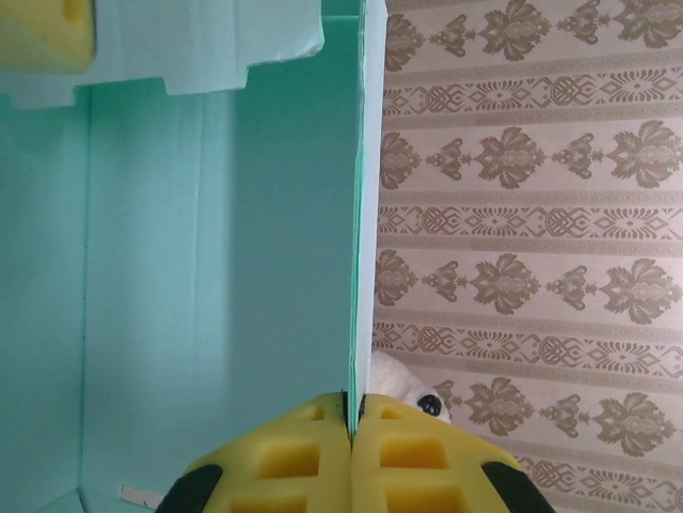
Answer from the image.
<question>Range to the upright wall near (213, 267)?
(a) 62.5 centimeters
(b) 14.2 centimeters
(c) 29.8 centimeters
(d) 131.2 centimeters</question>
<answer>b</answer>
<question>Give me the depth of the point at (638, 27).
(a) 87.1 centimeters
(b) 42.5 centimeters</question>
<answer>b</answer>
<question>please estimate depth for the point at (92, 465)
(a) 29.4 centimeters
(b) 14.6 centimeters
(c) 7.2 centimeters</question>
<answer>b</answer>
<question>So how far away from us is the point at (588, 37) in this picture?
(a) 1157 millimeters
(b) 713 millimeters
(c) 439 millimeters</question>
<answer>c</answer>
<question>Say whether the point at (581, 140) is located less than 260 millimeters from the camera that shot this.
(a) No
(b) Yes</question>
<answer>a</answer>
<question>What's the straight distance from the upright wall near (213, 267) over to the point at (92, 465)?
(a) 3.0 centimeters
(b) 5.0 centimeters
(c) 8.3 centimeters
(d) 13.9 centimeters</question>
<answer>c</answer>
